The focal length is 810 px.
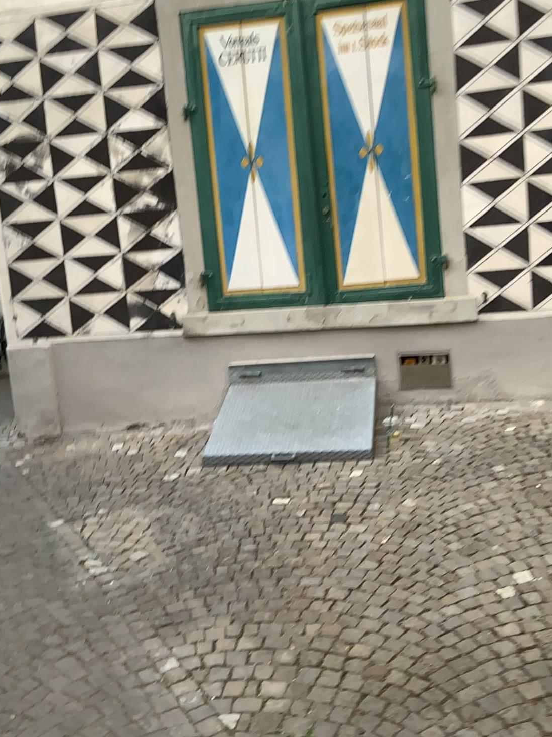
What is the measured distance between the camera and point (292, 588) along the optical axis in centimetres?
318

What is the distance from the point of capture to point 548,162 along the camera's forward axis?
4.79 m

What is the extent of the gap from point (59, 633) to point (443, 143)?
3.49 metres

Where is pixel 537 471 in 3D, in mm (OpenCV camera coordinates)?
(1255, 492, 3886)

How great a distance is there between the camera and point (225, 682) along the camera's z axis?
2.65 m

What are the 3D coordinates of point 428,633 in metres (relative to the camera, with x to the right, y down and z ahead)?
(0.51, 0.89, 2.75)

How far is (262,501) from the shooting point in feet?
13.3

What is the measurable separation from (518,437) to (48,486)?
2.62 meters

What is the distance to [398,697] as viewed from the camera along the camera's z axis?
2461mm

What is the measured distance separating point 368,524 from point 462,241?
2.10 meters

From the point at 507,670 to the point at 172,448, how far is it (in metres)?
2.90

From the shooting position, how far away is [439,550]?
10.8 feet

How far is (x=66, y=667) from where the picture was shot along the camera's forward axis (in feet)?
9.16

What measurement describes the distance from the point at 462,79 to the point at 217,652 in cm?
366

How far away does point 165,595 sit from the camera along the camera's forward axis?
325cm

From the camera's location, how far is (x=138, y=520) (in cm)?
402

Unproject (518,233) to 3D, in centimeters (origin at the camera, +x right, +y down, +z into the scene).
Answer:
(148, -82, 485)
